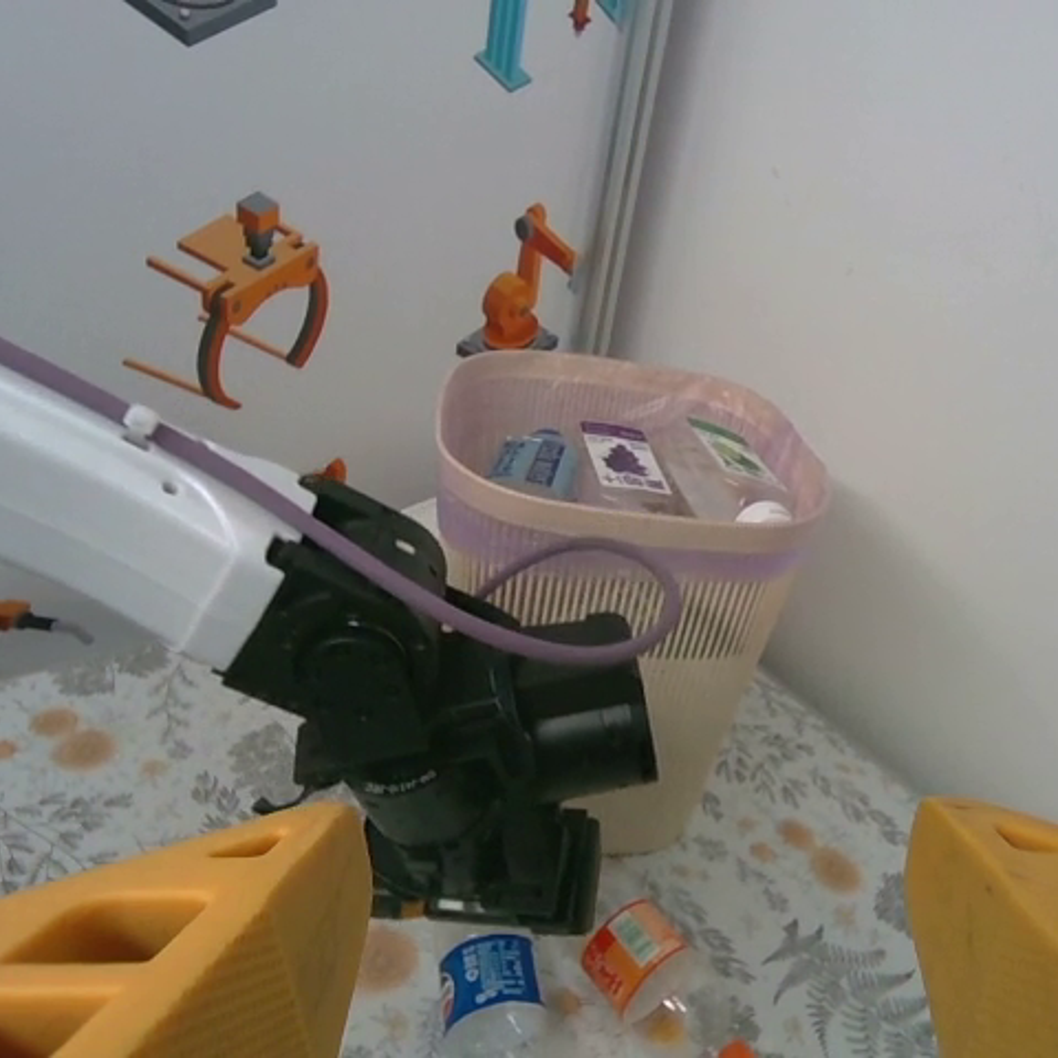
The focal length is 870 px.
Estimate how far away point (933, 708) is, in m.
0.785
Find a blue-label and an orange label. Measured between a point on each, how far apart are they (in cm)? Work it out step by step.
Blue-label: at (486, 970), depth ≈ 48.6 cm
Orange label: at (638, 937), depth ≈ 52.1 cm
Difference in the image plane ≈ 8.6 cm
Depth difference = 52.1 - 48.6 = 3.5 cm
Distance = √(difference in the image plane² + depth difference²) = √(8.6² + 3.5²) = 9.3 cm
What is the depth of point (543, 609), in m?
0.506
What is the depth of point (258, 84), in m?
0.659
